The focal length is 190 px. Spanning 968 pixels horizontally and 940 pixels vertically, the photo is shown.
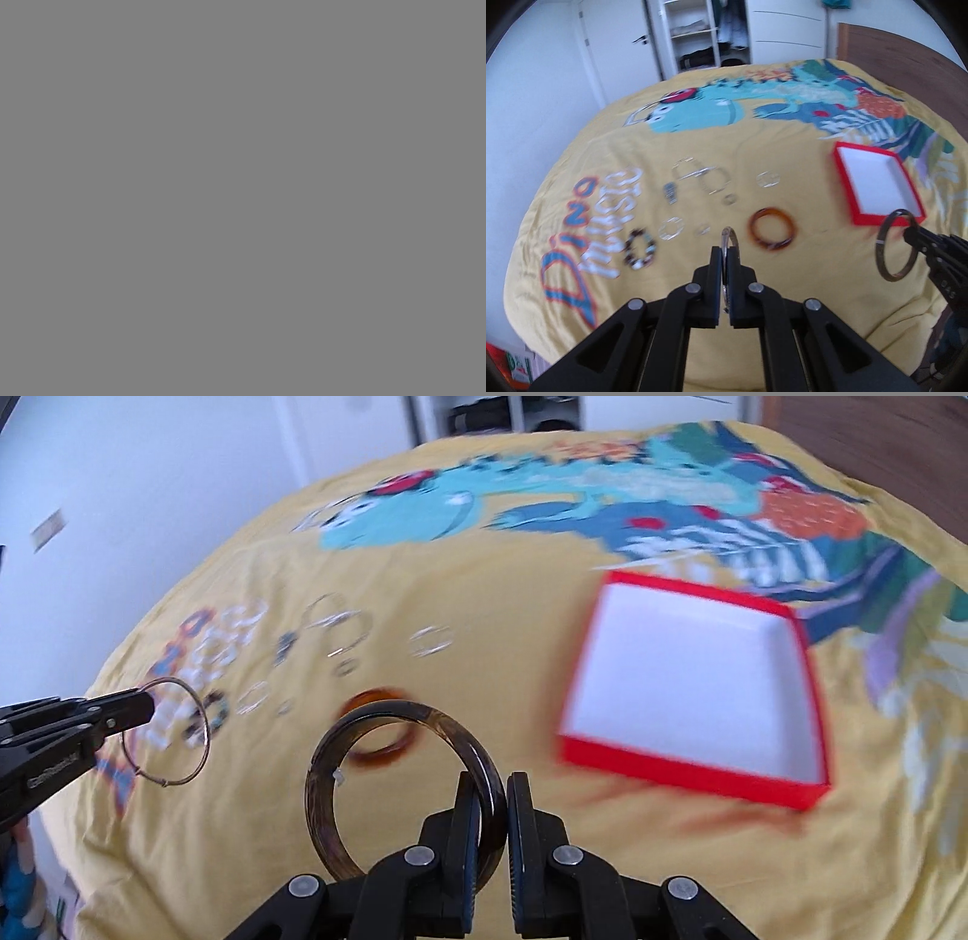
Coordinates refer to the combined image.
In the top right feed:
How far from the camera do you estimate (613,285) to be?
0.790 ft

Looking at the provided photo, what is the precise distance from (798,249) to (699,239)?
0.516 ft

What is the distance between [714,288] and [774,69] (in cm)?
124.7

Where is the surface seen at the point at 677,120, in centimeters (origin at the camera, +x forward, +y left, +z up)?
(56.3, 15.8, 27.9)

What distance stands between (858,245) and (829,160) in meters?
0.210

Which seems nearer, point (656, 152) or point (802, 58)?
point (656, 152)

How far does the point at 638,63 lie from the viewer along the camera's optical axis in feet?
4.556

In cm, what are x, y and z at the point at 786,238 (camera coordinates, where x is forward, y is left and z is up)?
(27.7, -9.8, -5.6)

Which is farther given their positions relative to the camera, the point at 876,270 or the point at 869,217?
the point at 869,217

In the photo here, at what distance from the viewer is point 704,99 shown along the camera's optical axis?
651 mm

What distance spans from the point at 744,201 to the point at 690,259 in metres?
0.139

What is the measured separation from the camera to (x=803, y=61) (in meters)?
0.874

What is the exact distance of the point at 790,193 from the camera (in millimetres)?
333

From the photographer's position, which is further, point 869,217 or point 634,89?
point 634,89

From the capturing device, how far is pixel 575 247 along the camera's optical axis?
282mm

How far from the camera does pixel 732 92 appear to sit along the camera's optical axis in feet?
2.225

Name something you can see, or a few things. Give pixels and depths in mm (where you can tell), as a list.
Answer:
- dark bangle (881,256)
- beaded bracelet (648,241)
- thin silver bangle (731,234)
- yellow dinosaur bedcover (702,357): 176 mm
- amber bangle (752,232)
- open wardrobe (697,39)

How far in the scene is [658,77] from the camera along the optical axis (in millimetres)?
1559
